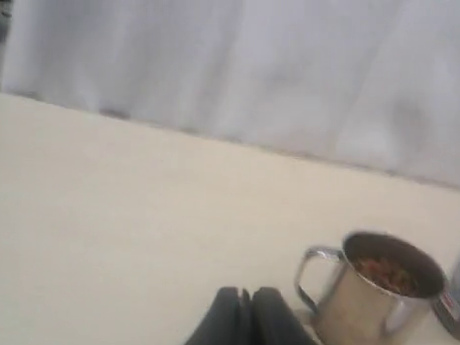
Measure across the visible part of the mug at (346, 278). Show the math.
Physical size: about 9.6 cm
Edges: (308, 250), (414, 328)
Apparent size = sqrt((414 - 308)^2 + (328 - 250)^2) = 132 px
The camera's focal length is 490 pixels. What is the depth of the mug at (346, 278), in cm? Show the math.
Depth = focal length * physical size / apparent size = 490 * 9.6 / 132 = 35.6 cm
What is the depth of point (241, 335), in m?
0.09
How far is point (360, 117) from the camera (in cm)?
65.4
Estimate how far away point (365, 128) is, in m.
0.66
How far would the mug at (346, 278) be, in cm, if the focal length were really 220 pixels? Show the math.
Depth = focal length * physical size / apparent size = 220 * 9.6 / 132 = 16.0 cm
